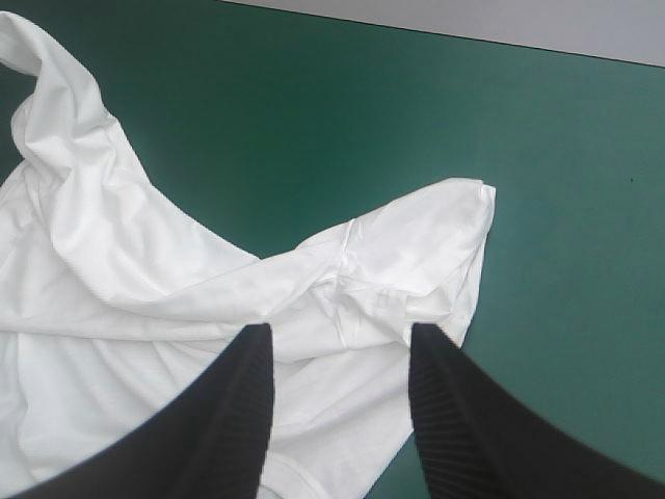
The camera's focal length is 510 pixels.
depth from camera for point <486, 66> 55.5 cm
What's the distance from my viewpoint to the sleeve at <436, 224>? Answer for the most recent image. 45.4 cm
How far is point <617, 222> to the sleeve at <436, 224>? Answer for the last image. 15.3 cm
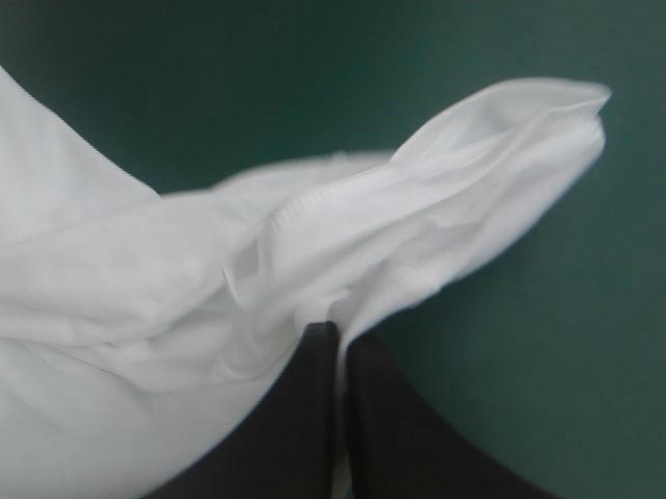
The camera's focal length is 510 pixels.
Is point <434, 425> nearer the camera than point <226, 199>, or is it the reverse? point <434, 425>
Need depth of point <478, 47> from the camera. 26.7 cm
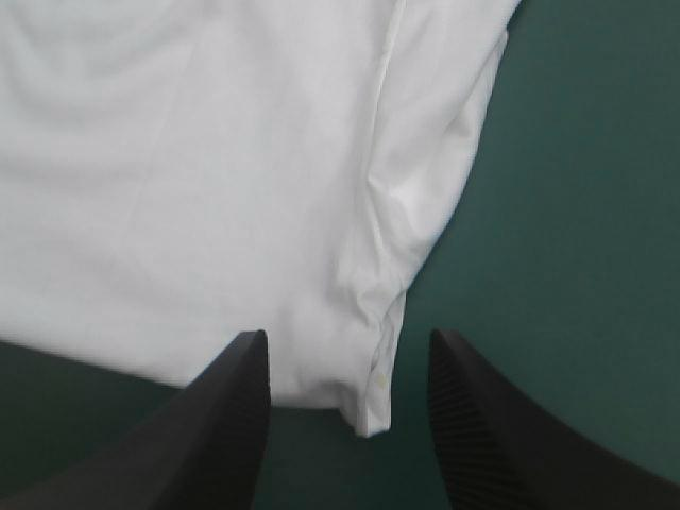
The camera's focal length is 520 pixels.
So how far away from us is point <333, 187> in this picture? 25.7 cm
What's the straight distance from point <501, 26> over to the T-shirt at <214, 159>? 15.8 cm
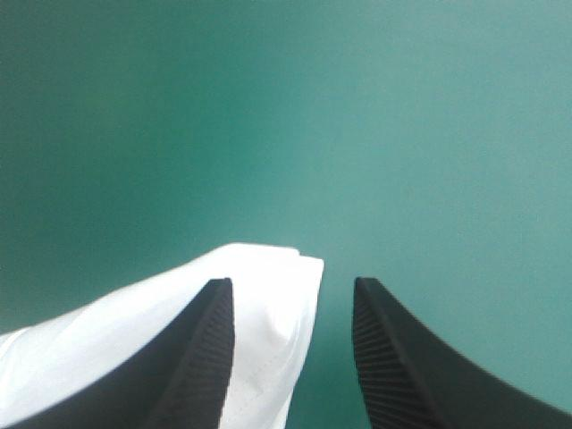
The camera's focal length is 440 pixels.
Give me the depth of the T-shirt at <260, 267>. 21.3 cm
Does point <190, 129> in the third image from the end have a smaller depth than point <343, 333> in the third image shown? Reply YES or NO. NO
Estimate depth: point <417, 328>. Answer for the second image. 25.0 cm
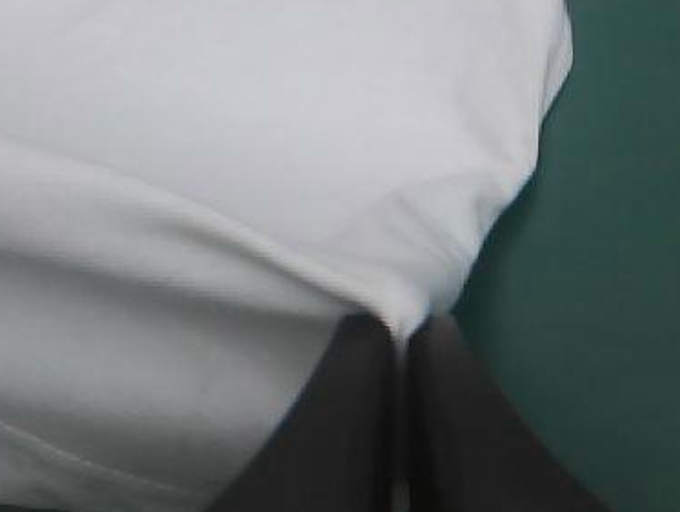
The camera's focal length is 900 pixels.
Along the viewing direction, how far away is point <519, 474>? 8.3 cm
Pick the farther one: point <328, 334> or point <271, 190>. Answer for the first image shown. point <271, 190>
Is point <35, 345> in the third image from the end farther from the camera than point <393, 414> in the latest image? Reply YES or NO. YES
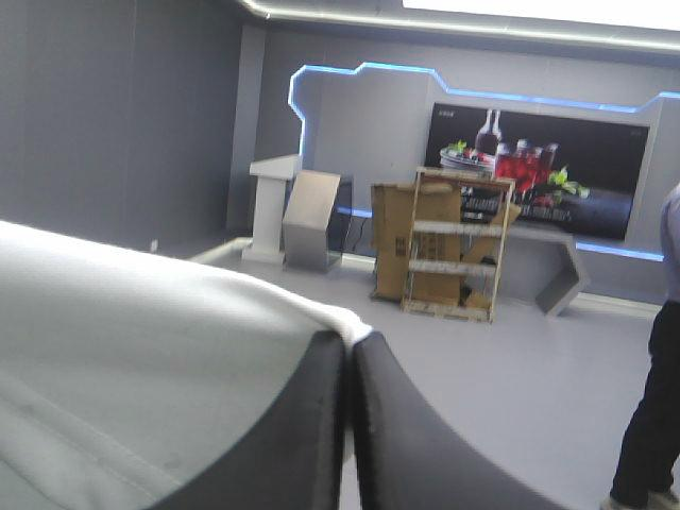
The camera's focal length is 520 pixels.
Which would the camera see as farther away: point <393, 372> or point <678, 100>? point <678, 100>
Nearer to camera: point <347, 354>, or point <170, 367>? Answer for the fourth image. point <170, 367>
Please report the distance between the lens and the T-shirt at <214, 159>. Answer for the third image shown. 27.2 cm
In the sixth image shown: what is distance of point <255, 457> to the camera 7.1 cm
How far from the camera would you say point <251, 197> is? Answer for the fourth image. 22.7 cm
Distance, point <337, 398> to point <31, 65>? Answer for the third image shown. 24.7 cm
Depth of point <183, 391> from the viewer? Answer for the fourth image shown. 7.2 cm
